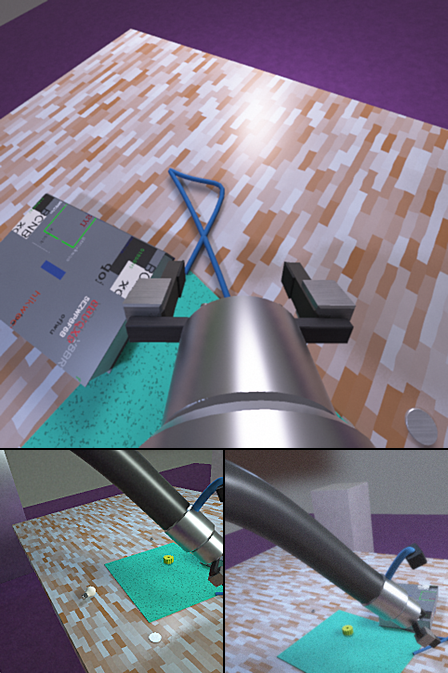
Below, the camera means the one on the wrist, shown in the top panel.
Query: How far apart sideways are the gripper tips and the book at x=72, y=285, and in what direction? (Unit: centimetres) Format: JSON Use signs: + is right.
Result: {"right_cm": -15.5}
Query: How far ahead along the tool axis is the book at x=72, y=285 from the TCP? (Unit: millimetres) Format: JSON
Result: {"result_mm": 27}
